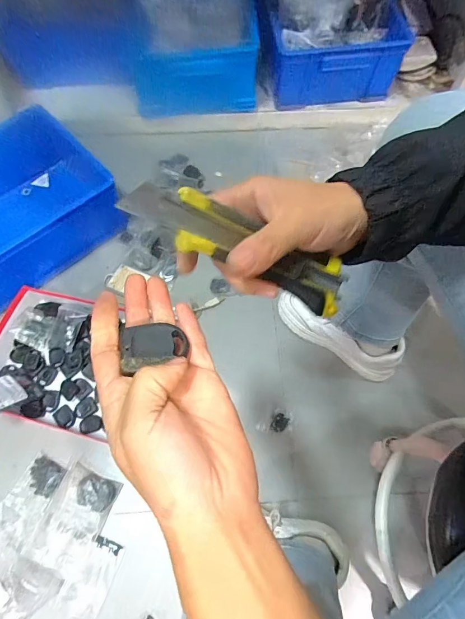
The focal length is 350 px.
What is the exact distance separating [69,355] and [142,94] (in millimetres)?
647

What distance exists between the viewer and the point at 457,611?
255 mm

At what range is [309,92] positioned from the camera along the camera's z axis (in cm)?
83.9

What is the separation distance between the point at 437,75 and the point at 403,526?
103.5 centimetres

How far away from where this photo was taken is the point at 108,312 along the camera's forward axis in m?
0.212

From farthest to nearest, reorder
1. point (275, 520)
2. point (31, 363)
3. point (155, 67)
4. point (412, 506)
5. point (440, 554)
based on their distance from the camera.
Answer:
point (155, 67)
point (31, 363)
point (412, 506)
point (275, 520)
point (440, 554)

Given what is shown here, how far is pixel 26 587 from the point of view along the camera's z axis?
514 mm

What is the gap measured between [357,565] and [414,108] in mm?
1014

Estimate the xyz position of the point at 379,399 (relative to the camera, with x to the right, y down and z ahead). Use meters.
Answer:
(0.276, 0.169, 0.656)

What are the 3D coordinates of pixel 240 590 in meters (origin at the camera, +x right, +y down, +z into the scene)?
(0.003, 0.117, 0.145)

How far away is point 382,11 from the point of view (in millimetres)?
842

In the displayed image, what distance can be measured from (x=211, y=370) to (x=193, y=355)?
0.015 metres

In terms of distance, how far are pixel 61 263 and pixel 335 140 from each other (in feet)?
2.347

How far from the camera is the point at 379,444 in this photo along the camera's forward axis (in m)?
0.589

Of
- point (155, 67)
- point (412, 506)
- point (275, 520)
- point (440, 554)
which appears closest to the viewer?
point (440, 554)

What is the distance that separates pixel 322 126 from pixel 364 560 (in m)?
0.930

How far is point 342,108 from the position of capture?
0.883m

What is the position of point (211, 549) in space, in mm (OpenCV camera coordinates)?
(-9, 102, 148)

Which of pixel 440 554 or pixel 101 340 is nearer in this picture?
pixel 101 340

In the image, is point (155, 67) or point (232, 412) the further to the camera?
point (155, 67)

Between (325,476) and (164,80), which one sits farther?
(164,80)

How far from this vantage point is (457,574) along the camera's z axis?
291 mm

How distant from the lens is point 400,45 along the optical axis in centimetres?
78.3
